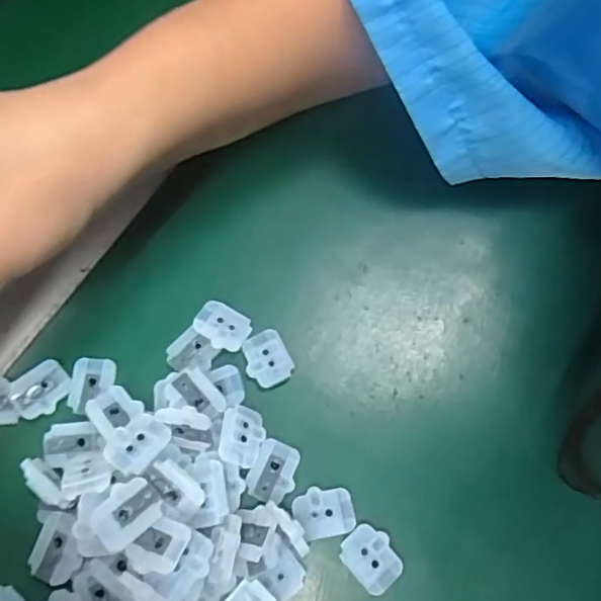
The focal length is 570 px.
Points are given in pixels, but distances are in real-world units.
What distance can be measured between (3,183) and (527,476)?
201 millimetres

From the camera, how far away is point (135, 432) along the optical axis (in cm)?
20.1

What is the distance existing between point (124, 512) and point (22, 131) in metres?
0.12

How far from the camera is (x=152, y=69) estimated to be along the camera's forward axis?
182 mm

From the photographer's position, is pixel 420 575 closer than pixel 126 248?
Yes

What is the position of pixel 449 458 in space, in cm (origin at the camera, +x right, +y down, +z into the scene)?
(5.7, 6.0, 21.7)

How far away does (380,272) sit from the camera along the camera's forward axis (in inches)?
9.46

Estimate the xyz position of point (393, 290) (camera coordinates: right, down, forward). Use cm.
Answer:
(3.9, -0.4, 23.8)

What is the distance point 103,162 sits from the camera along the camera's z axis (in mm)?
170

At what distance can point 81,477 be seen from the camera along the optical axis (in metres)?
0.19

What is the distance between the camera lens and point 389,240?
0.25 m

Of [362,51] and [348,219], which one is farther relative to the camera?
[348,219]

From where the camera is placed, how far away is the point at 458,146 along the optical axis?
223mm

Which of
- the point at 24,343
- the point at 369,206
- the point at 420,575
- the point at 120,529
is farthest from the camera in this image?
the point at 369,206

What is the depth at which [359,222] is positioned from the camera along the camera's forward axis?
0.25 metres

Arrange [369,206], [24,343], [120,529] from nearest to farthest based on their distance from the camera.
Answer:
[120,529] → [24,343] → [369,206]

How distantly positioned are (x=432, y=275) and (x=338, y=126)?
0.08 metres

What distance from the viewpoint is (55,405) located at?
219mm

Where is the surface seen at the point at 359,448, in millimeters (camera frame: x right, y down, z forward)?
(23, 57, 219)

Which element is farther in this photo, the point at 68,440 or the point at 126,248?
the point at 126,248

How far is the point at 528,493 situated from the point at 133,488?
142 mm

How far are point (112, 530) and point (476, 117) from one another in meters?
0.19

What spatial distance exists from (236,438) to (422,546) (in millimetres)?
78
